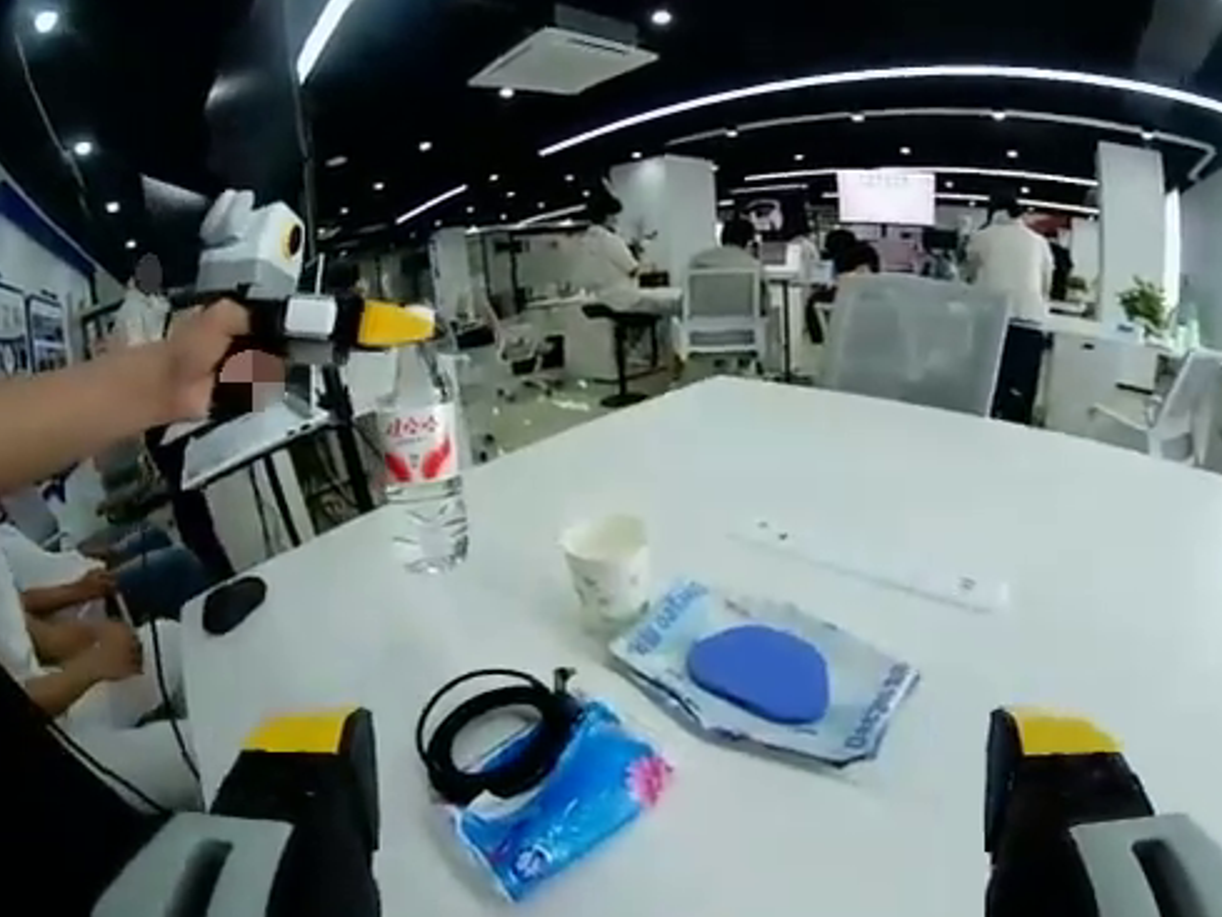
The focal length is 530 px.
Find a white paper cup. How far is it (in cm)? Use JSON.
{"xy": [601, 573], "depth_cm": 40.3}
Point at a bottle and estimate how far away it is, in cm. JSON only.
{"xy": [421, 433], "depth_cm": 30.6}
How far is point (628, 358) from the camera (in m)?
4.03
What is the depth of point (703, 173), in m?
5.14
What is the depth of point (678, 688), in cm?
36.3
